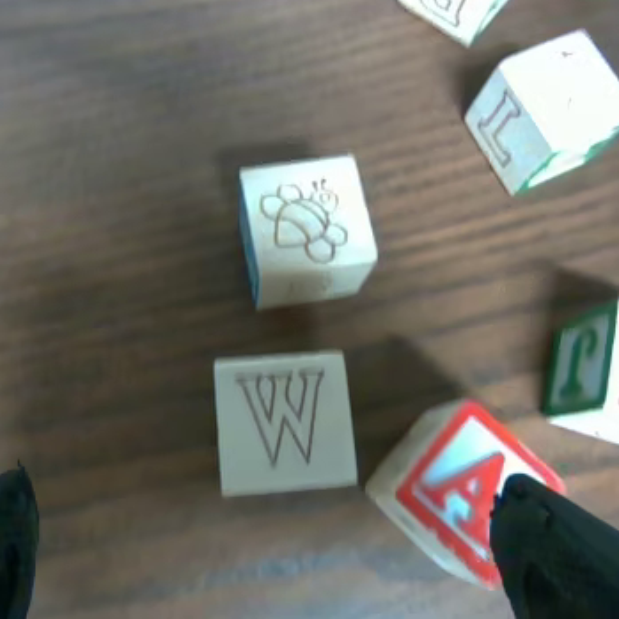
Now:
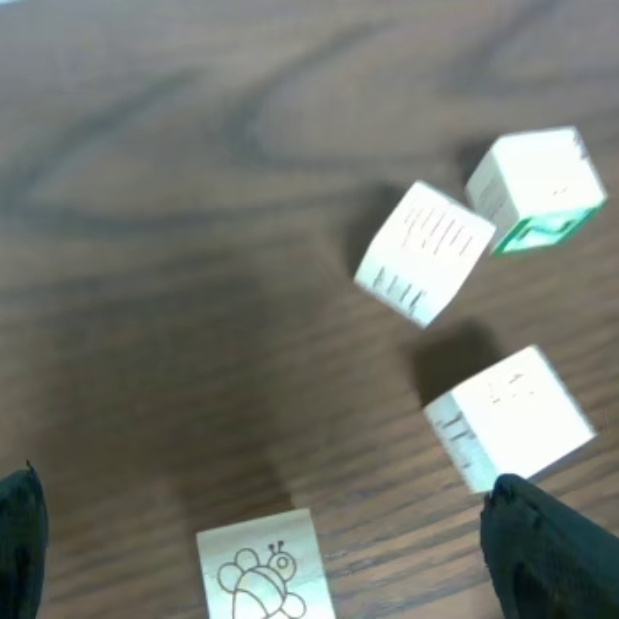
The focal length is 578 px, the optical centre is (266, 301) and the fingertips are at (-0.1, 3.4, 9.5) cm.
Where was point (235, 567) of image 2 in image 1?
[278, 199]
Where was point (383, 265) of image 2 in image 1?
out of view
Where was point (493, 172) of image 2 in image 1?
out of view
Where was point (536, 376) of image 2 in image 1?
[587, 57]
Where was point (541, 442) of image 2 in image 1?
[591, 120]
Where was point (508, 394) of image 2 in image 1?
[558, 66]
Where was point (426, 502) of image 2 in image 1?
[461, 203]
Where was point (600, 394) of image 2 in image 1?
out of view
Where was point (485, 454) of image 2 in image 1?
[533, 128]
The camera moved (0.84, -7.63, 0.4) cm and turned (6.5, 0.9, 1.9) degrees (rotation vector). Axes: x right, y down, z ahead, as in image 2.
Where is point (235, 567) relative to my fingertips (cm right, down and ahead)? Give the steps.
Same point in image 1: (278, 199)
Lens distortion: small
With the camera's turn undone = (278, 199) rotated by (-6.5, -0.9, -1.9) degrees = (267, 265)
Parallax in y = 265 − 567 = -302 px
Pixels from centre = 265 − 301 = -36 px
Depth = (focal length × move down − pixels from centre × move ahead) / parallax = (578 × (-7.63) − (-36) × 0.4) / (-302) = (-4410.14 − (-14.4)) / (-302) = -4395.74 / (-302) = 14.6 cm
Right of the camera = (x − centre x) × depth / focal length = (235 − 266) × 14.6 / 578 = -0.8 cm
Down from the camera = (y − centre y) × depth / focal length = (567 − 301) × 14.6 / 578 = 6.7 cm
Offset = (right, down, depth) − fingertips = (-0.8, 6.7, 14.6) − (-0.1, 3.4, 9.5) = (-0.7, 3.3, 5.1) cm
Would closing now pinch that exact spot? no
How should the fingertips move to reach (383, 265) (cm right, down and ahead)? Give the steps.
Same point in image 1: out of view, so can't triangulate
Depth by eye ≈ 18.9 cm
Right of the camera = (x − centre x) × depth / focal length = (383 − 266) × 18.9 / 578 = 3.8 cm
Down from the camera = (y − centre y) × depth / focal length = (265 − 301) × 18.9 / 578 = -1.2 cm
Offset = (right, down, depth) − fingertips = (3.8, -1.2, 18.9) − (-0.1, 3.4, 9.5) = (3.9, -4.6, 9.4) cm
Would closing now pinch that exact spot? no
